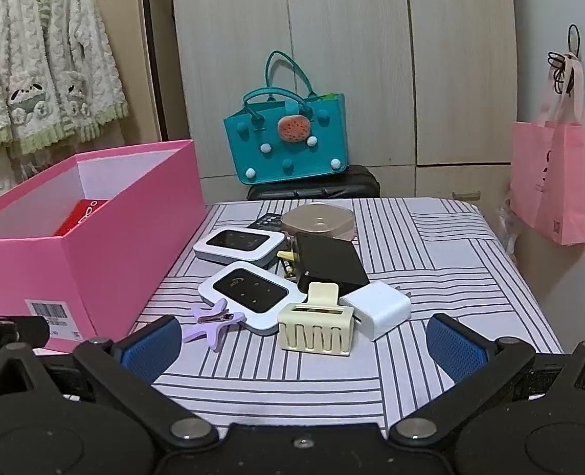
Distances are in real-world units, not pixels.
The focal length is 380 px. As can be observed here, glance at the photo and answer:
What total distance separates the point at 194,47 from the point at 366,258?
3.158ft

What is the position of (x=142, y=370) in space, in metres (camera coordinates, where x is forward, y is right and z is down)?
(0.100, -0.043, 0.038)

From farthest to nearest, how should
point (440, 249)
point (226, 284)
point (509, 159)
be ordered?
point (509, 159) → point (440, 249) → point (226, 284)

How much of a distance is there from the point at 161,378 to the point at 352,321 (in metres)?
0.144

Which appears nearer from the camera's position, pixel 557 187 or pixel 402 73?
pixel 557 187

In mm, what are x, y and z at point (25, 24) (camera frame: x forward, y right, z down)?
(772, -780, -611)

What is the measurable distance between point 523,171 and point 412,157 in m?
0.363

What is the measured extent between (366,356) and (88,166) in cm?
46.0

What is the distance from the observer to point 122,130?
50.41 inches

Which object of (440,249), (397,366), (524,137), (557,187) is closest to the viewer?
(397,366)

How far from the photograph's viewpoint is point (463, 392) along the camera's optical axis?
0.065 metres

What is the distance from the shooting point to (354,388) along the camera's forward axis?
23.5 cm

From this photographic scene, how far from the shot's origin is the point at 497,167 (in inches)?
43.10

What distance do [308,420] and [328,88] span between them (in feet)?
3.308

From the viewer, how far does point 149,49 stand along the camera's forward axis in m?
0.837

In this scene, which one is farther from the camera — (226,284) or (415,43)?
(415,43)

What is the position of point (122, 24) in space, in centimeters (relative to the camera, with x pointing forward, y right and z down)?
(107.2, -59.0, -72.8)

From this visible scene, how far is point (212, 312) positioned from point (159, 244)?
0.106 m

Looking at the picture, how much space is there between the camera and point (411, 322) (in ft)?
0.935

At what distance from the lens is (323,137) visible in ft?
3.134

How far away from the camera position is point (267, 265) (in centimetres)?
38.3

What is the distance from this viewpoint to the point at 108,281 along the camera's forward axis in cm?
27.3
